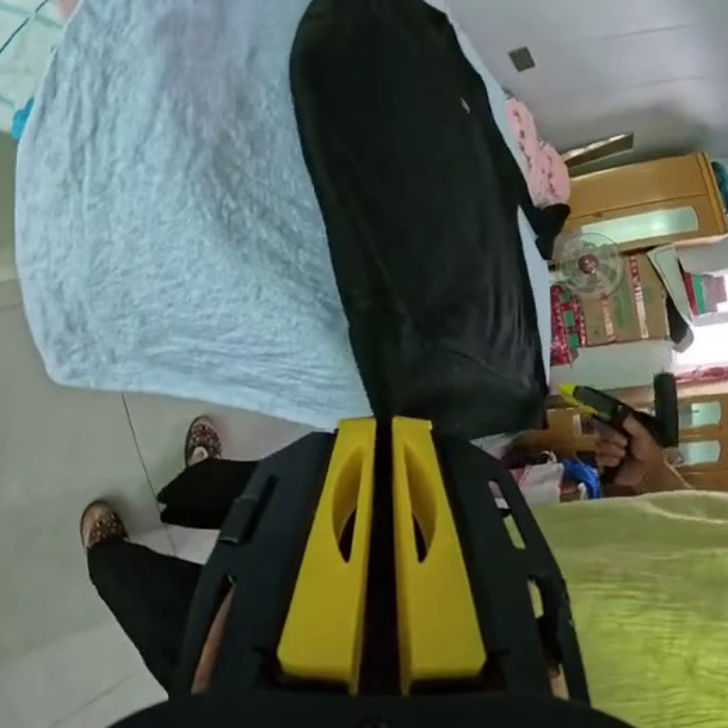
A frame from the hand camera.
In the comparison between the surface at (44,488) and the surface at (48,232), the closer to the camera is the surface at (48,232).
Along the camera's viewing axis, the surface at (682,145) is 247.8 centimetres out.
The camera's distance to the surface at (516,727) comes out to 3.8 centimetres.
In camera coordinates, the surface at (288,181) has a depth of 29.7 centimetres.
